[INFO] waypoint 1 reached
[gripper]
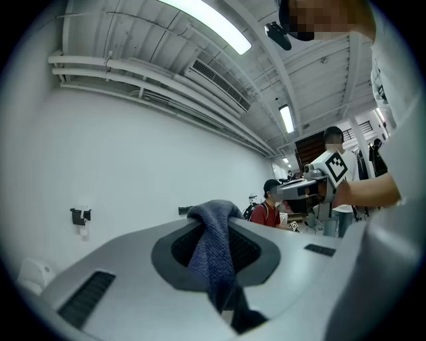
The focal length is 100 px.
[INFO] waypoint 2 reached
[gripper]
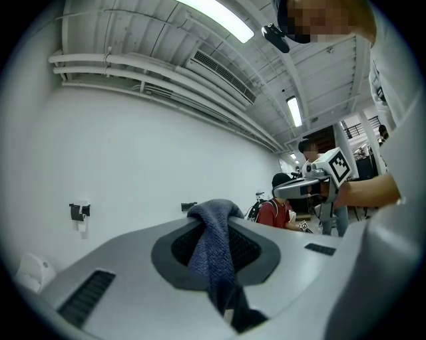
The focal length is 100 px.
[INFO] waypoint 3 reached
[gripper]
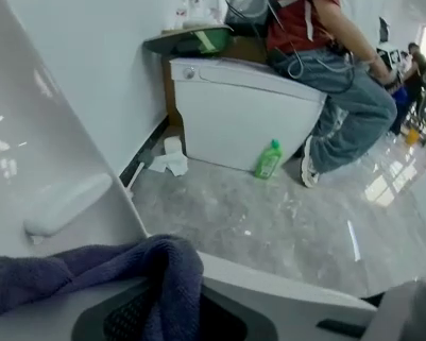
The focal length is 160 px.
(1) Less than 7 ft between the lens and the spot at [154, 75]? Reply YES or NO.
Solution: YES
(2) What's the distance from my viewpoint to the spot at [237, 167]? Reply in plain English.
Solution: The depth of the spot at [237, 167] is 2.9 ft.
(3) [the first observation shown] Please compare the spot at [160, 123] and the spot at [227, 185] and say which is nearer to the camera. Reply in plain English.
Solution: Between the spot at [160, 123] and the spot at [227, 185], the one that comes first in depth is the spot at [160, 123].
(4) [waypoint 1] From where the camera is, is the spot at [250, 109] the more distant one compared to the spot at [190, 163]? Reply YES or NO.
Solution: YES
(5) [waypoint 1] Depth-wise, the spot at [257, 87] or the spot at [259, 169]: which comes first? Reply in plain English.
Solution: Comparing the spot at [257, 87] and the spot at [259, 169], the smaller distance from the camera belongs to the spot at [257, 87].
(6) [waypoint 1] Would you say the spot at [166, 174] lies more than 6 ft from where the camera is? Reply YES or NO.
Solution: NO
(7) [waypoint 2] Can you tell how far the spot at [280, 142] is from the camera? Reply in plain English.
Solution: The spot at [280, 142] lies at roughly 11.5 ft from the camera.
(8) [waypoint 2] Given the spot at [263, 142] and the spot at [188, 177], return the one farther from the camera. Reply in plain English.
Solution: Between the spot at [263, 142] and the spot at [188, 177], the greater distance from the camera belongs to the spot at [263, 142].
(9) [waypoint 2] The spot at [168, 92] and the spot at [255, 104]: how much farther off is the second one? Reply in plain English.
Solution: The difference in camera distance, the spot at [255, 104] minus the spot at [168, 92], is 2.4 ft.
